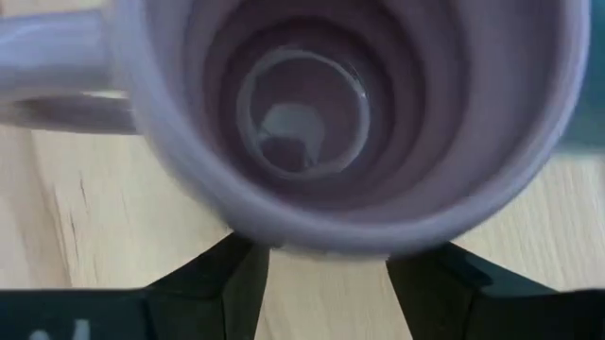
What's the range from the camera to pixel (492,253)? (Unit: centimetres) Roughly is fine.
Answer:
17 centimetres
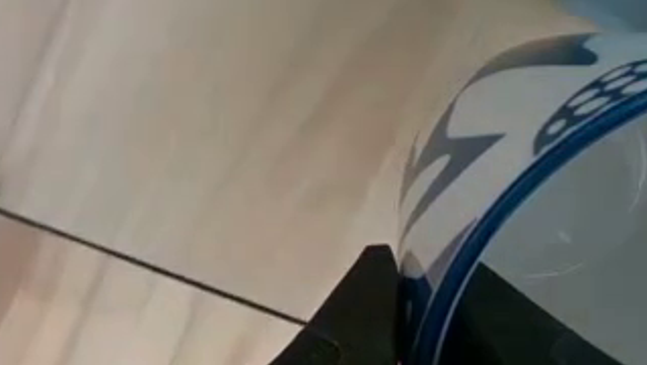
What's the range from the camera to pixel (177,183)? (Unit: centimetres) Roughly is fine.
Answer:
21 centimetres
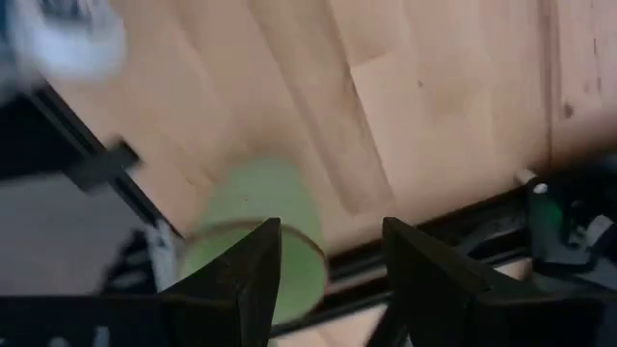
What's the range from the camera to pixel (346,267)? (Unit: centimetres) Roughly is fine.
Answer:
30 centimetres
